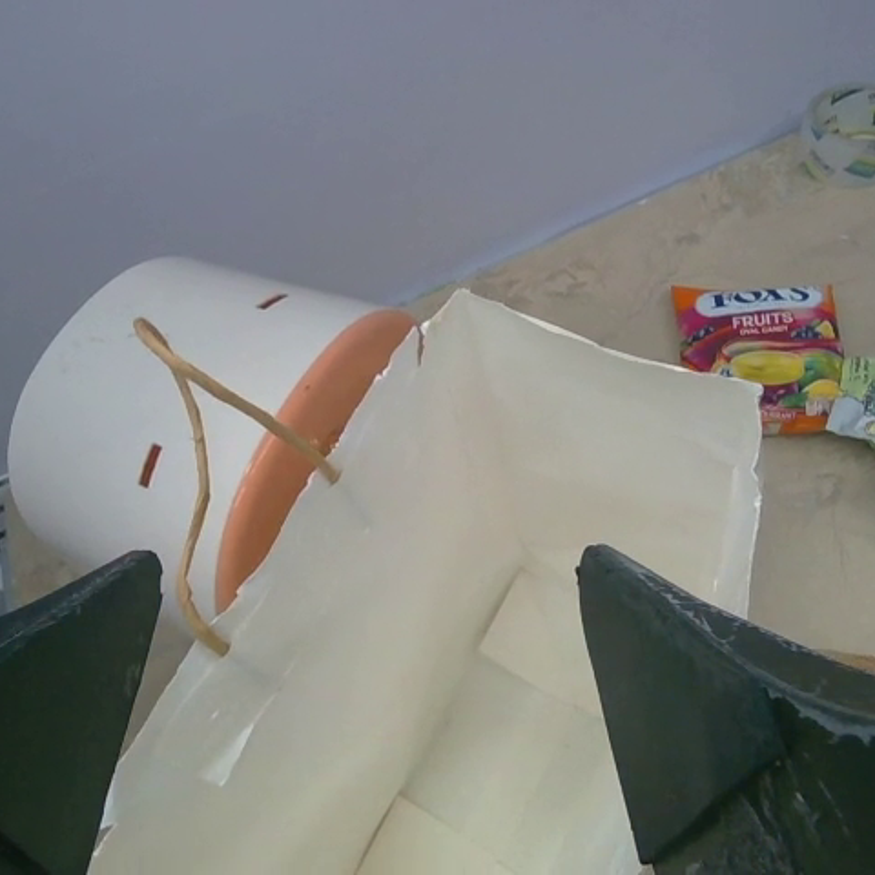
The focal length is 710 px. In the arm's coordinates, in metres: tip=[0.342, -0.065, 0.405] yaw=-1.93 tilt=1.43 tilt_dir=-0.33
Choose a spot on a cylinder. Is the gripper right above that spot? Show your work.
Cylinder: at (102, 478)
Going straight down, the gripper lands at: (503, 804)
Offset right in the picture ~ -0.180 m
Offset up in the picture ~ 0.130 m
Picture right, in the arm's axes = (cos(yaw), sin(yaw)) = (cos(-1.93), sin(-1.93)) = (-0.352, -0.936)
Picture up, in the arm's axes = (-sin(yaw), cos(yaw)) = (0.936, -0.352)
Move = offset right * picture right + offset up * picture up = -0.180 * (-0.352, -0.936) + 0.130 * (0.936, -0.352) = (0.185, 0.123) m
New position = tip + move = (0.342, -0.065) + (0.185, 0.123) = (0.527, 0.058) m
Length of the move = sqrt(0.185**2 + 0.123**2) = 0.222 m
Lined up (within 0.02 m)? 0.222 >= 0.02, so no
